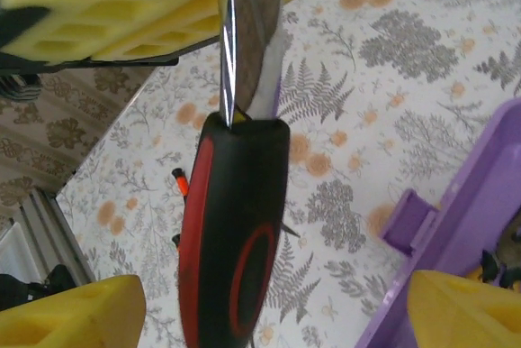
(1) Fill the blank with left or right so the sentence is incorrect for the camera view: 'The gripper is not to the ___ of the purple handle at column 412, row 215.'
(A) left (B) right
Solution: A
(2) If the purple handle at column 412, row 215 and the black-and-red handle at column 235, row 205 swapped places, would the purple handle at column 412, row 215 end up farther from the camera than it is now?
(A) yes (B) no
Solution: B
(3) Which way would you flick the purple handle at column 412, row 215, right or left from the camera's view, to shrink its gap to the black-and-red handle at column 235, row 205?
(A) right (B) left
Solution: B
